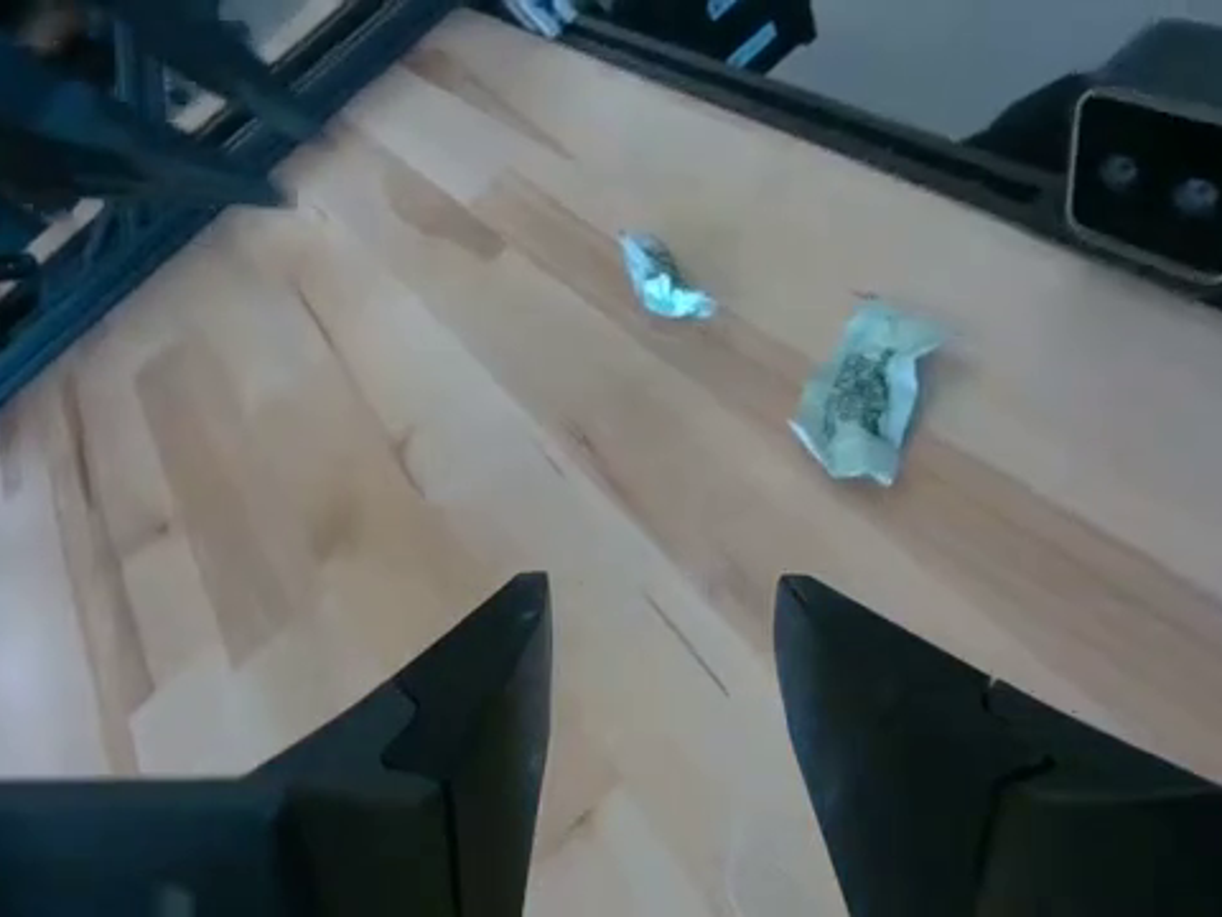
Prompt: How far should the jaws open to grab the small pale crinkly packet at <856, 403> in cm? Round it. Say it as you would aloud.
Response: Three centimetres.

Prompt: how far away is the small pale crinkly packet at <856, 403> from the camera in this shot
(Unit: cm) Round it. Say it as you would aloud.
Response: Twenty-two centimetres.

